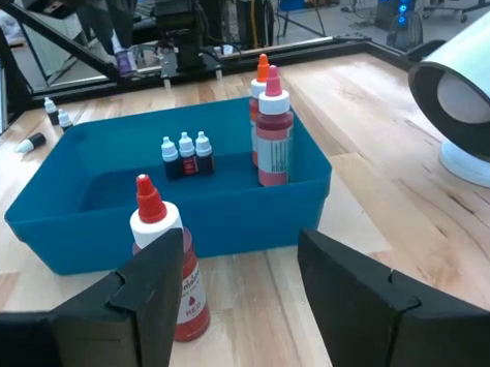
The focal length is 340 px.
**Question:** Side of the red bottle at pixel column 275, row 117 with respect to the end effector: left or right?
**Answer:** right

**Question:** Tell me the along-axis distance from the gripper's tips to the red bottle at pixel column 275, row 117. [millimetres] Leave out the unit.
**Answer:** 205

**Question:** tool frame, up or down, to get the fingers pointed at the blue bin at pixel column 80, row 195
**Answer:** down

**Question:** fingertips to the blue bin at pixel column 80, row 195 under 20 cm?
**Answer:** no

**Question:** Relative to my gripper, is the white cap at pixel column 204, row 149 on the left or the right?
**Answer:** left

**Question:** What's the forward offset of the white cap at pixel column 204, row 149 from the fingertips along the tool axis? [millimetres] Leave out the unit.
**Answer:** 263

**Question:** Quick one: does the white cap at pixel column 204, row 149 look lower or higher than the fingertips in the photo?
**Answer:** higher

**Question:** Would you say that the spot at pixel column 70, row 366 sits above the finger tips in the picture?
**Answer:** no

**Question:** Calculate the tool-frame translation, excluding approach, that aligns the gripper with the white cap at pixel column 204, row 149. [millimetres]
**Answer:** left by 14, down by 40

